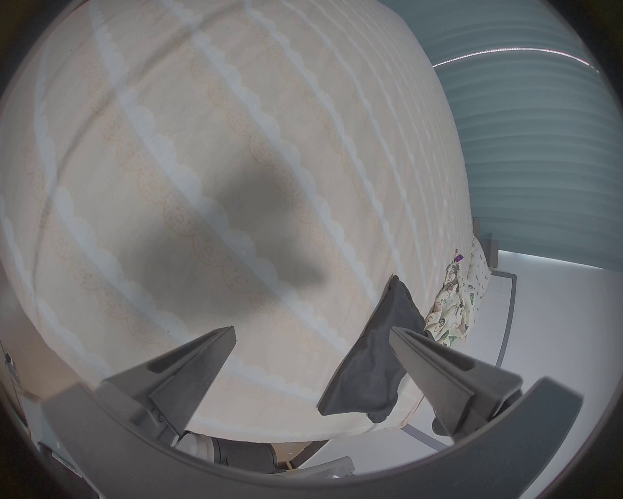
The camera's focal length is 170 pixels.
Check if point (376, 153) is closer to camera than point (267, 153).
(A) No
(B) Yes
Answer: A
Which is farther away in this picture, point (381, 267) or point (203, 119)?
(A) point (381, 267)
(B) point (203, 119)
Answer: A
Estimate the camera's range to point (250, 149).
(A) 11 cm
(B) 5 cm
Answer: A
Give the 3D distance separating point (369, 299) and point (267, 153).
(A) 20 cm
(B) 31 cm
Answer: A
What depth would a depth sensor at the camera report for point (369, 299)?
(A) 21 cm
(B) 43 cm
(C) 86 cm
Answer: A
